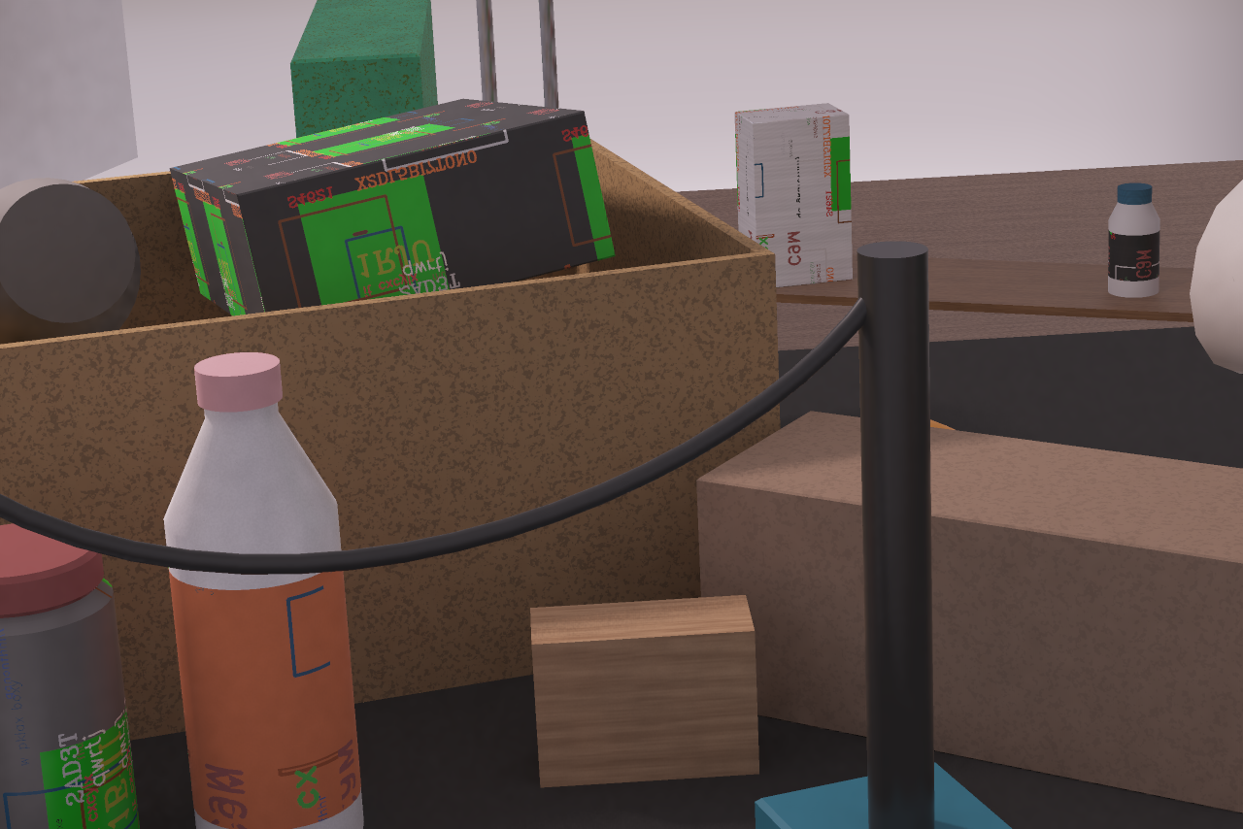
Between the cup at [63, 261] and the block at [645, 690], how far is it? Tell me briefly.
Answer: The straight-line distance between the block at [645, 690] and the cup at [63, 261] is 343 mm.
Between the box at [395, 208] and the bottle at [261, 626], how far is it? Tell me briefly.
Answer: The straight-line distance between the bottle at [261, 626] and the box at [395, 208] is 235 mm.
Between the point at [158, 697] and the point at [1136, 379], how far is it? Tell me briefly.
Answer: The straight-line distance between the point at [1136, 379] and the point at [158, 697] is 643 mm.
Between the point at [747, 262] and the point at [512, 224], how far is it? Tell me briefly.
Answer: The straight-line distance between the point at [512, 224] and the point at [747, 262] is 102 mm.
Between the point at [872, 236] and the point at [421, 607], how far is it? Tell me briefly.
Answer: The straight-line distance between the point at [421, 607] and the point at [872, 236] is 4228 mm.
Say the depth of the block at [645, 690]. Tell me briefly.
Answer: From the lens, the block at [645, 690] is about 996 mm away.
